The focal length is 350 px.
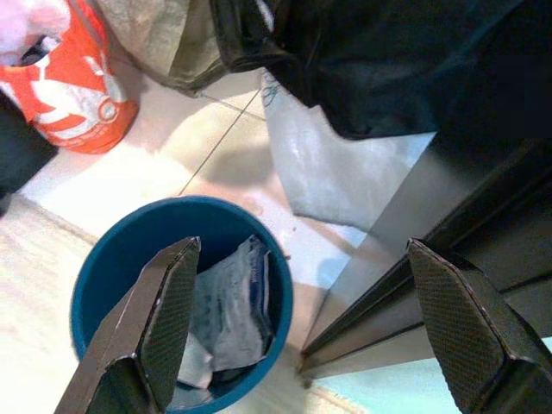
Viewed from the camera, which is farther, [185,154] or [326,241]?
[185,154]

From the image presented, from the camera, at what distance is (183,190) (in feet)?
2.92

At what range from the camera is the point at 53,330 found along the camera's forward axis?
2.361 ft

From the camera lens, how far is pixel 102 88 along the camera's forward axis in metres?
0.82

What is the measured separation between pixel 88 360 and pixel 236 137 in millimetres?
939

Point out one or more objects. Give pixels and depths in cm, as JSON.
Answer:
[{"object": "blue bin", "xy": [103, 249], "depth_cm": 49.7}]

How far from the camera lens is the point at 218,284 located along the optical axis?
61.9 cm

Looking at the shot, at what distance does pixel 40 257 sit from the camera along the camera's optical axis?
0.80 meters

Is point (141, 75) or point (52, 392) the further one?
point (141, 75)

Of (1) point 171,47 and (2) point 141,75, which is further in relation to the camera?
(2) point 141,75

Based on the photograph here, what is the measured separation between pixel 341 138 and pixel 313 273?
1.285 ft

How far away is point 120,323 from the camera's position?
0.242ft

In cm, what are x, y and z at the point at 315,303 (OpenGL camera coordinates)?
(8.4, -21.4, -74.3)

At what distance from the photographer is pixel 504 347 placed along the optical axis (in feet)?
0.22

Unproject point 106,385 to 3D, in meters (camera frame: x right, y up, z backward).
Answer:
(-0.031, -0.034, -0.064)

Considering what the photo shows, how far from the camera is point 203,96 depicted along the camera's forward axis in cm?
105.9

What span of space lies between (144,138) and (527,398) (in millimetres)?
1013

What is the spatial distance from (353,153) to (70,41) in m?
0.61
